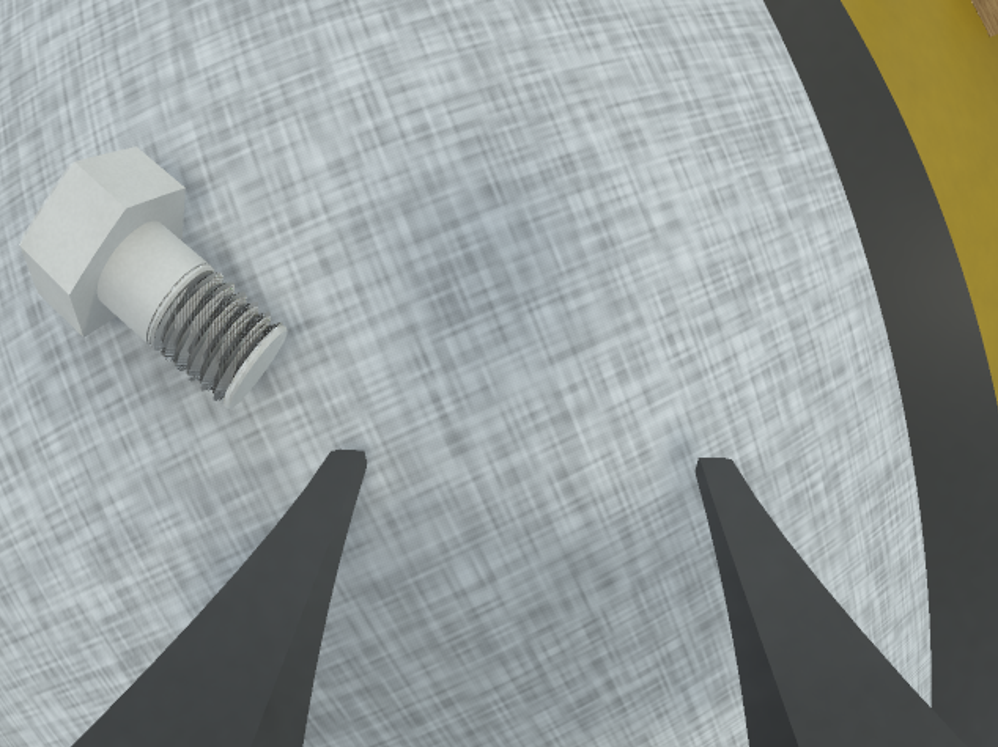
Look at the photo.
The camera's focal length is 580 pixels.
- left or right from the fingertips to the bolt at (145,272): left
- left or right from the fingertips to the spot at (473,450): left
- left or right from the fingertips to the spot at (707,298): right
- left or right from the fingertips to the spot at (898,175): right
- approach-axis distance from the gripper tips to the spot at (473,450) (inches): 0.4
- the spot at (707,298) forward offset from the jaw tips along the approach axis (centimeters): 4.2
